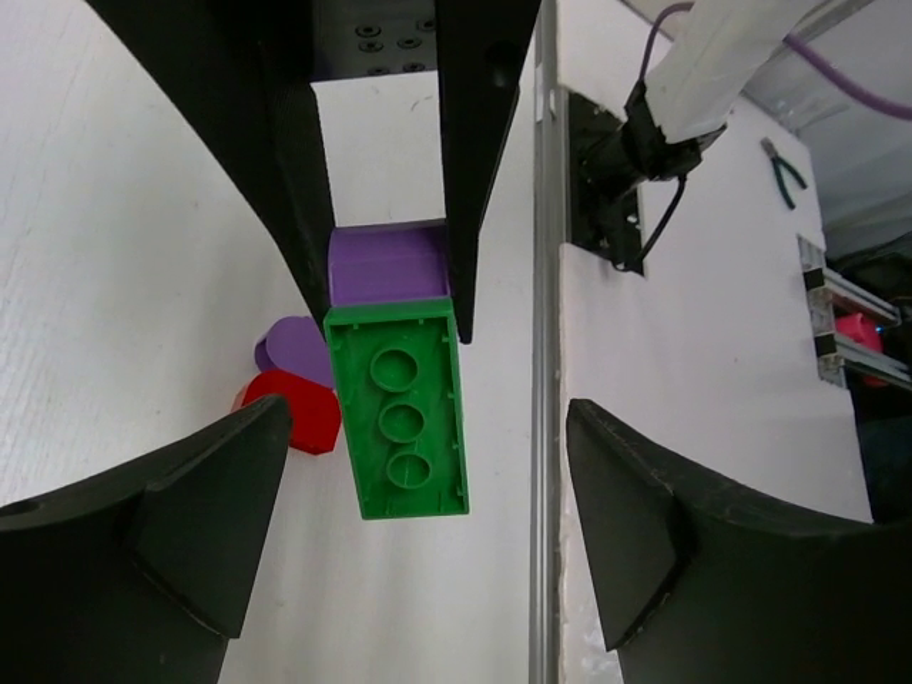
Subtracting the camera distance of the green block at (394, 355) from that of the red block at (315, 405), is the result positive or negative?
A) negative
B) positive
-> B)
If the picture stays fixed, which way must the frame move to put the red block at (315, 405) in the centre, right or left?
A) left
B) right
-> A)
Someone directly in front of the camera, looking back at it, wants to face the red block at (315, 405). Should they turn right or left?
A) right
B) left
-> A)
